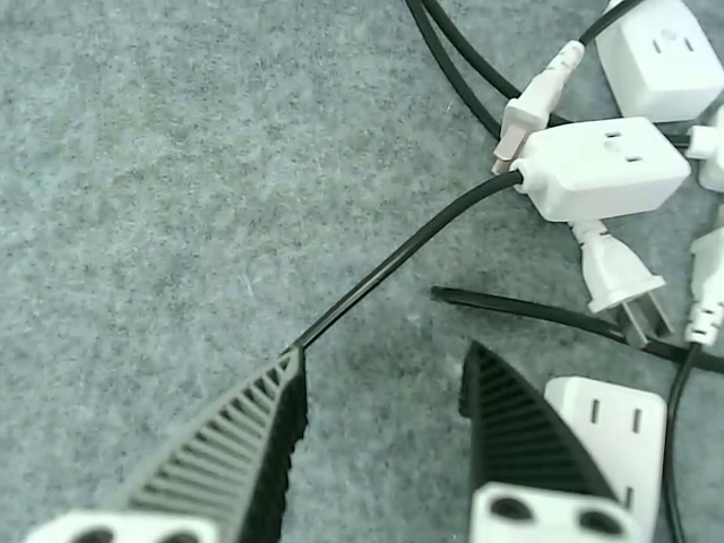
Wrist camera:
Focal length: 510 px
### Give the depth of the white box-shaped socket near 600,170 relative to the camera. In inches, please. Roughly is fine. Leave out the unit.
6

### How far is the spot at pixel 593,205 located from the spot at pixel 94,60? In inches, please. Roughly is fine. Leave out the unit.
8

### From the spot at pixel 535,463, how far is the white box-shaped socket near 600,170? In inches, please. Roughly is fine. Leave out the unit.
4

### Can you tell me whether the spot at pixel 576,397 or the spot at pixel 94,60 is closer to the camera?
spot at pixel 576,397

